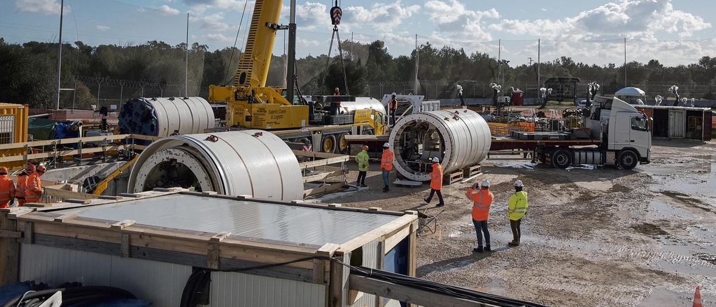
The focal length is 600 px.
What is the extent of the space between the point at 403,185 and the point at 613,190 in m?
6.96

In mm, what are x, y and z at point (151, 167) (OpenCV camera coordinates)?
(-3950, 268, 11508)

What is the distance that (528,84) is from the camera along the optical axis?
255 ft

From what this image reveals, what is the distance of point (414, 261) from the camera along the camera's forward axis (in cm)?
699

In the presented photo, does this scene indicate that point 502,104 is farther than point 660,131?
Yes

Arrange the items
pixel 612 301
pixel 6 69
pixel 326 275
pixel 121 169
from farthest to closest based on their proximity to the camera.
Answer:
pixel 6 69, pixel 121 169, pixel 612 301, pixel 326 275

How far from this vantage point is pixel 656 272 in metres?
11.0

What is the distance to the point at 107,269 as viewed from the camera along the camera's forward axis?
5836mm

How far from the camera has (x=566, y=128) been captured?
90.2 feet

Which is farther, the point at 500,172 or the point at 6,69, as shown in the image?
the point at 6,69

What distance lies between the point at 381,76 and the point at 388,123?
151ft

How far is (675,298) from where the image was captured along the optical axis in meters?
9.67

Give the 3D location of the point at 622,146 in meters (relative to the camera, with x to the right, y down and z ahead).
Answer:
(10.55, -0.27, 24.08)

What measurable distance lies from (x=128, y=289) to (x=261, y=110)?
17331 millimetres

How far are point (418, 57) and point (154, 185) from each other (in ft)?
215

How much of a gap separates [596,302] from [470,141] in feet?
35.9

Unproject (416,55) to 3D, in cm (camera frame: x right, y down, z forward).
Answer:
(654, -1085, 6700)

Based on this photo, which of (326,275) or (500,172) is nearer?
(326,275)

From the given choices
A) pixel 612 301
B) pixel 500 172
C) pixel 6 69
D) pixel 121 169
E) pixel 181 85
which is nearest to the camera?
pixel 612 301

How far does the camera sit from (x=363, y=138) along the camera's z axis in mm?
24234

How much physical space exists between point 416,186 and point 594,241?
7099mm

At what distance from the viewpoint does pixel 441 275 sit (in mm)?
10727

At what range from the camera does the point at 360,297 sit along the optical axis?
5516mm
